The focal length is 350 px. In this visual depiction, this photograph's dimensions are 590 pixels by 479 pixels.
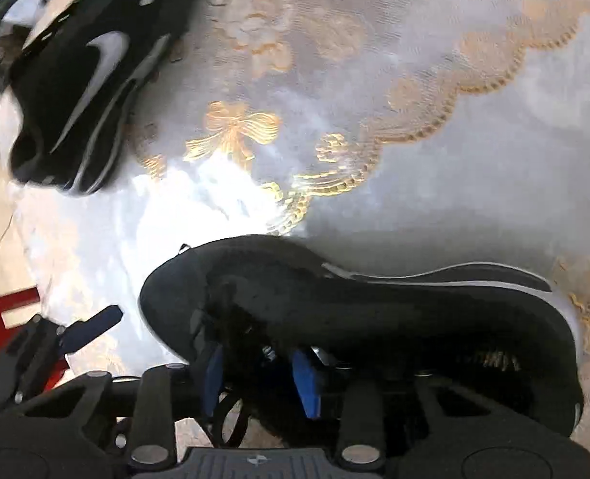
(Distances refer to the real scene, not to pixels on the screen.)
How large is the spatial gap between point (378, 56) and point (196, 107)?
6.04 inches

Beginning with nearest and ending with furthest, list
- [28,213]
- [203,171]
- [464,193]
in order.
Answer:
[464,193], [203,171], [28,213]

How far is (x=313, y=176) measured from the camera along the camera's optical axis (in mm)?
243

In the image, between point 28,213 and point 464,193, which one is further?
point 28,213

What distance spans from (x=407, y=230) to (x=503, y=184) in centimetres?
6.9

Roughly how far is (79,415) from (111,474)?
0.022m

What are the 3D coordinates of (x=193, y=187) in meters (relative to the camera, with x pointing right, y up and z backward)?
(-0.083, 0.044, -0.289)

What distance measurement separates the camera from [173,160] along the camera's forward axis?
296 millimetres

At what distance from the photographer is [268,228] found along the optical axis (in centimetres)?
26.2

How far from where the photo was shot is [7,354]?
195mm

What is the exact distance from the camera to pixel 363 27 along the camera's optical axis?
8.34 inches

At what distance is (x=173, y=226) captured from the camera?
30.5 centimetres

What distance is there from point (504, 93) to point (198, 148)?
0.762 ft

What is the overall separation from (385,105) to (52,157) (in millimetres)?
276

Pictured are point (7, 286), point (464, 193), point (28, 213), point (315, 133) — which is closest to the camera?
point (464, 193)

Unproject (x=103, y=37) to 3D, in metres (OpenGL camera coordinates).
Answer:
(-0.151, 0.170, -0.231)

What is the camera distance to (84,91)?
9.70 inches

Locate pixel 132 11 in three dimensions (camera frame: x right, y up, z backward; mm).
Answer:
(-128, 193, -231)

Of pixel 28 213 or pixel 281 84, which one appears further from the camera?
pixel 28 213

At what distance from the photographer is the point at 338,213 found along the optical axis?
0.783 feet

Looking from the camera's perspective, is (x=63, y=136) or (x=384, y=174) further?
(x=63, y=136)

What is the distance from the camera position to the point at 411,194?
216 millimetres

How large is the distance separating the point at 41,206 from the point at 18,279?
240.3 centimetres
